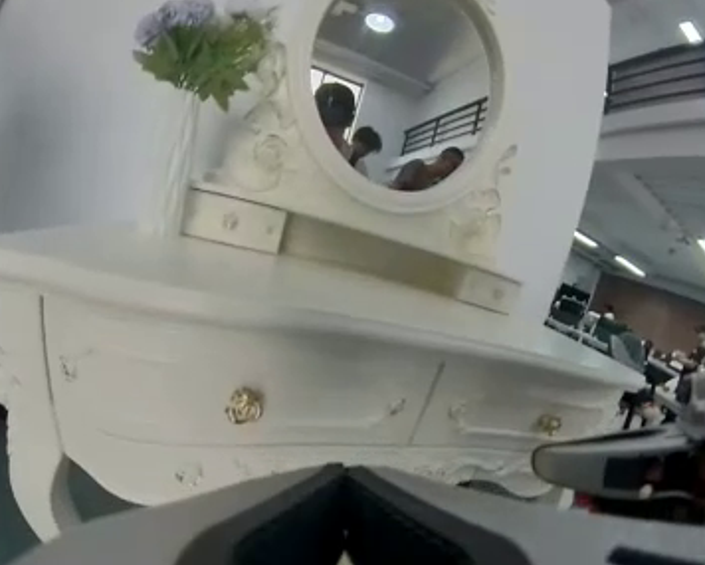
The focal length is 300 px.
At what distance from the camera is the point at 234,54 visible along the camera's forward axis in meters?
0.353

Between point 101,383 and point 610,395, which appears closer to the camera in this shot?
point 101,383

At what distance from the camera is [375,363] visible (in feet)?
0.886

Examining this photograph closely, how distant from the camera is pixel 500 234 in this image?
717mm

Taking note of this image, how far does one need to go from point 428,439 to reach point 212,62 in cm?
56.6

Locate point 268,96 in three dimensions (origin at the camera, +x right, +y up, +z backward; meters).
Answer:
(-0.159, 0.363, -0.526)

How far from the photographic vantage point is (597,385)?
0.367 meters

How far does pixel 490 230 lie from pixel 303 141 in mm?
478

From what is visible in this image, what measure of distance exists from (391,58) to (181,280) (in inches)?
26.10

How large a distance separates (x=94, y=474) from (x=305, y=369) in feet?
0.805

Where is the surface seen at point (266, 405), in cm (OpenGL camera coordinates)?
(-7.6, -10.7, -24.1)

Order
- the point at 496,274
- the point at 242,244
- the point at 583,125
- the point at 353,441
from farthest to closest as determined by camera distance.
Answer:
the point at 583,125
the point at 496,274
the point at 242,244
the point at 353,441

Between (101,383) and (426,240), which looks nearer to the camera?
(101,383)

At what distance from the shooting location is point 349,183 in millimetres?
597

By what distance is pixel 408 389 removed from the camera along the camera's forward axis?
0.292 metres

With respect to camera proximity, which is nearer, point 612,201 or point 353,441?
point 353,441

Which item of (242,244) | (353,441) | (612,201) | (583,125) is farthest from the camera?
(612,201)

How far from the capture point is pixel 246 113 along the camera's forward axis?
523 millimetres

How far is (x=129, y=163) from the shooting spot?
505 millimetres

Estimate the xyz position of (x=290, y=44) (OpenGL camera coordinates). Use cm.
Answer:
(-12.0, 47.5, -51.4)

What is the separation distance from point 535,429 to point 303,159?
2.000 feet

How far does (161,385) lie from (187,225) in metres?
0.313

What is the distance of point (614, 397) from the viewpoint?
0.395 m
